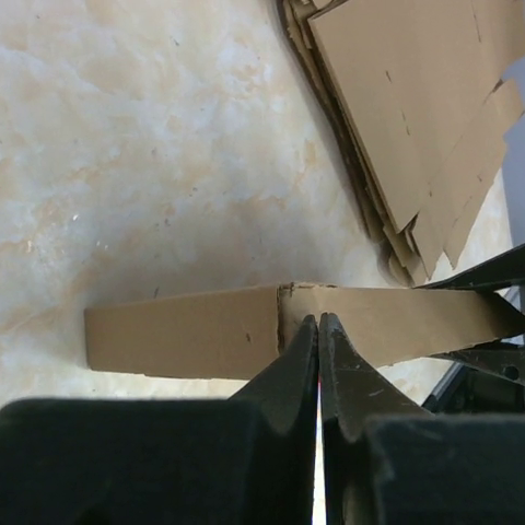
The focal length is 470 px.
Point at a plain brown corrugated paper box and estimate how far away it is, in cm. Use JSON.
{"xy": [201, 336], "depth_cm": 17.7}
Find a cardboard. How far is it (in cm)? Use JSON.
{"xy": [404, 59], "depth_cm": 41.0}
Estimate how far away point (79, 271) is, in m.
0.23
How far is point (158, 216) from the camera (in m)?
0.26
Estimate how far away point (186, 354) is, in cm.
18.2
